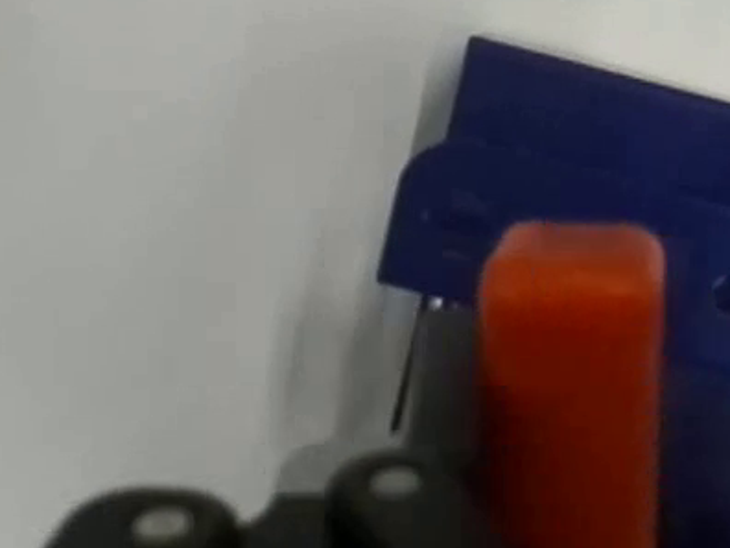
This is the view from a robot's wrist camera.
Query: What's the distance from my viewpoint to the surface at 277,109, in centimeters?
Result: Its depth is about 31.3 cm.
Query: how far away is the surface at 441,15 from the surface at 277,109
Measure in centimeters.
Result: Around 4.3 cm, point to point.
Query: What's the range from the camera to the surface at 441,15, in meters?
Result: 0.303 m.
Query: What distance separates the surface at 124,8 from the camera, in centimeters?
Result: It's roughly 31.8 cm from the lens.
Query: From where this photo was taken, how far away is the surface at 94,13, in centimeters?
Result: Around 31.9 cm.
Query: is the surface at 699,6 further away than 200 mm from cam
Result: Yes
